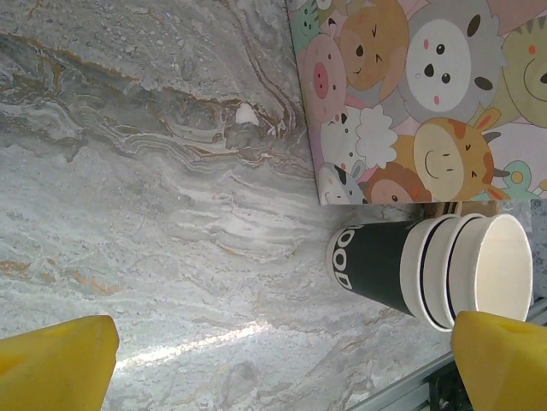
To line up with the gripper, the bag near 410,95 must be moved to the left in this image.
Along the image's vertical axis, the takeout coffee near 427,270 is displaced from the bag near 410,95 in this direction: down.
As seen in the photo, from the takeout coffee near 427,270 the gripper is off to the left.
